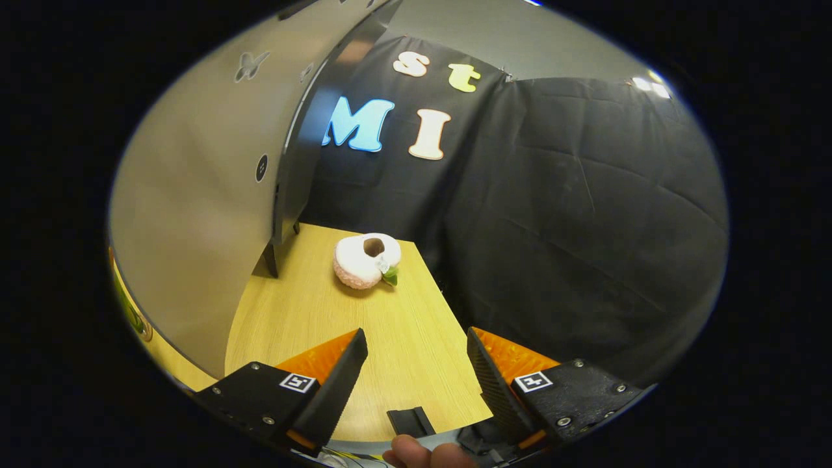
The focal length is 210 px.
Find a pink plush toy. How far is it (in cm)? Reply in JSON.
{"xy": [364, 260], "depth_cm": 45.9}
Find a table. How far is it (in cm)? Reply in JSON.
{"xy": [390, 351], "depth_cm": 34.9}
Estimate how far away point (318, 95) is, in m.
0.27
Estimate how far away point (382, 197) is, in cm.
90.1
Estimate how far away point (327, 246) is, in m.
0.60
